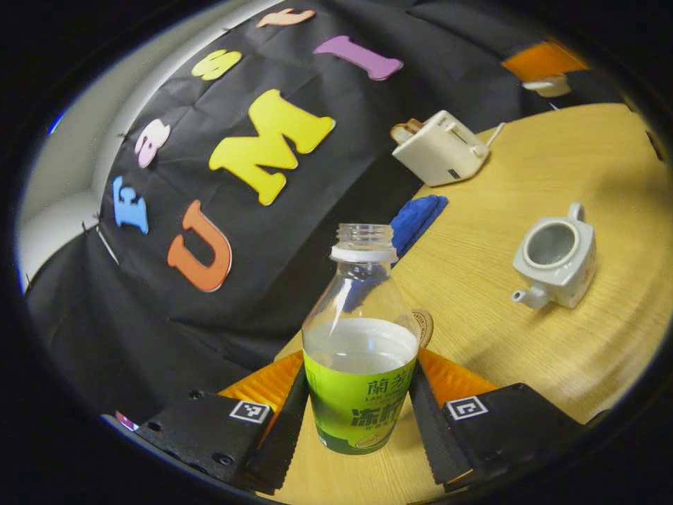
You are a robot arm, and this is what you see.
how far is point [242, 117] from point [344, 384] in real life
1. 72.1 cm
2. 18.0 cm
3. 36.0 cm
1.
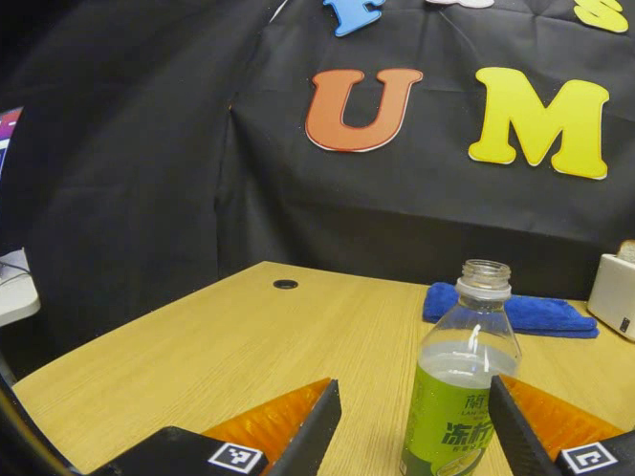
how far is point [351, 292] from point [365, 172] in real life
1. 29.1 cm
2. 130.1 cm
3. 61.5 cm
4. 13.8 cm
1.
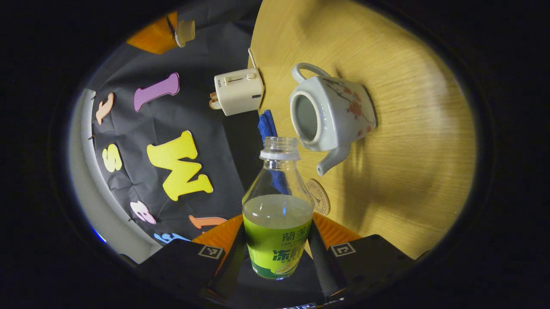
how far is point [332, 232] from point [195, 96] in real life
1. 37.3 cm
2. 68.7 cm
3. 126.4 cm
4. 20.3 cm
2.
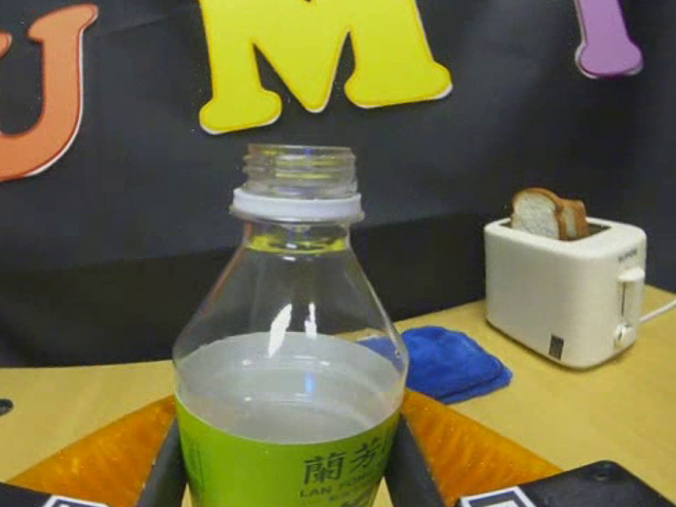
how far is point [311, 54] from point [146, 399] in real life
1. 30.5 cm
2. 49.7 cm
2.
